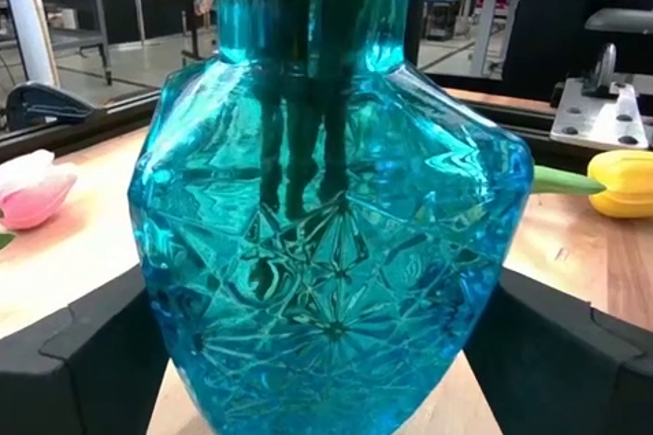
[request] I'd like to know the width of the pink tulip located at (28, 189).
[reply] 3.7 cm
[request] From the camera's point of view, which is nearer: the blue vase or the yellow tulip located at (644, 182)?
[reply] the blue vase
